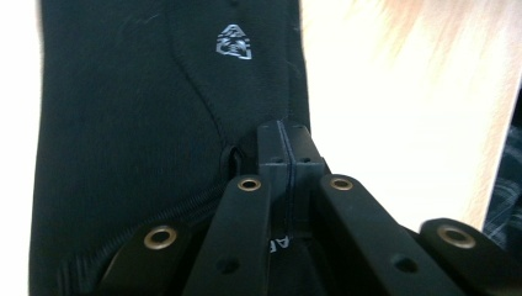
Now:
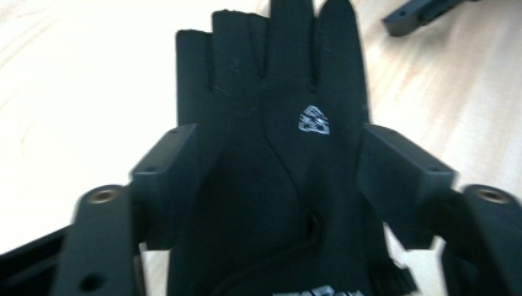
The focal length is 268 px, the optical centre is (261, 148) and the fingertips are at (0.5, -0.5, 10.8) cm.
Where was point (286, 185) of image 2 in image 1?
[200, 115]
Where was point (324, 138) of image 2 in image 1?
[245, 64]
